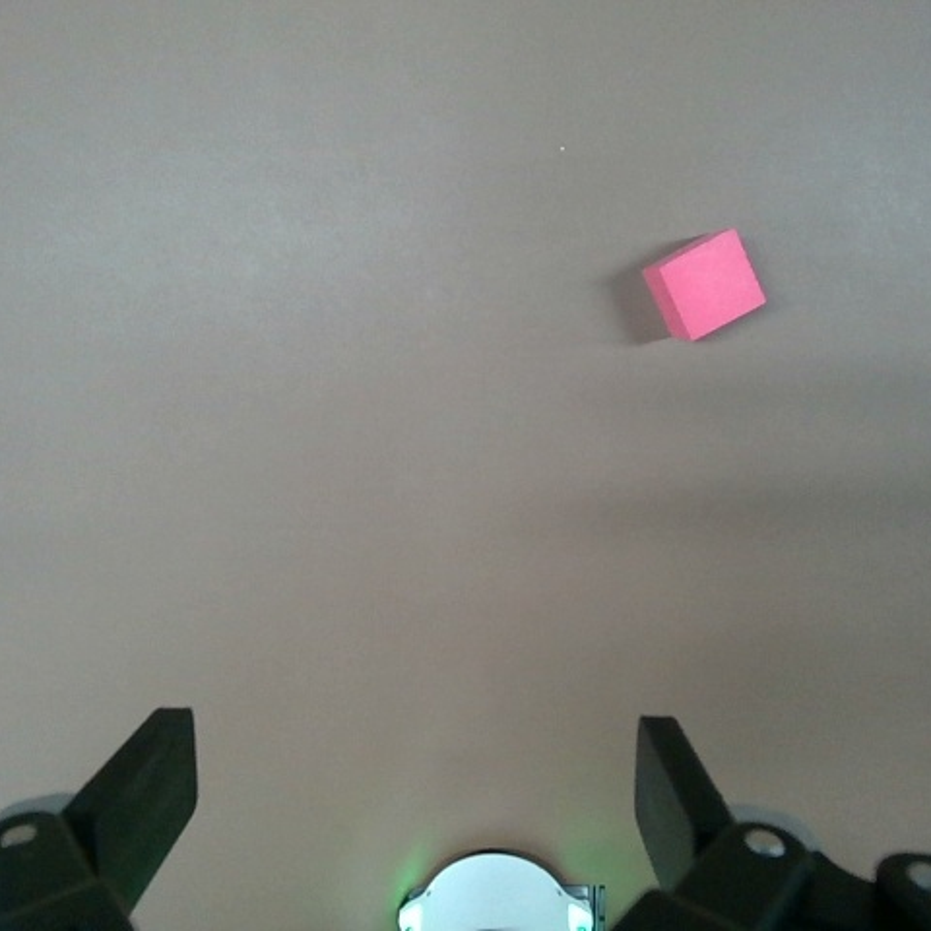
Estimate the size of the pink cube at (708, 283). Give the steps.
Actual span ≈ 7.0 cm
Endpoints: (658, 307), (749, 265)
Apparent span = √((749 − 658)² + (307 − 265)²) = 100 px
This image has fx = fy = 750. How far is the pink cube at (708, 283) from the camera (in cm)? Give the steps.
Distance from the camera = focal length × actual span ÷ apparent span = 750 × 7.0 ÷ 100 = 52.5 cm
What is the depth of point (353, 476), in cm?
63.6
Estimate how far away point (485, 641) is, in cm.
66.8
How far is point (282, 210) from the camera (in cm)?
58.8
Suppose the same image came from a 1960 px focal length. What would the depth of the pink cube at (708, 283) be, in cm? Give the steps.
Distance from the camera = focal length × actual span ÷ apparent span = 1960 × 7.0 ÷ 100 = 137.2 cm
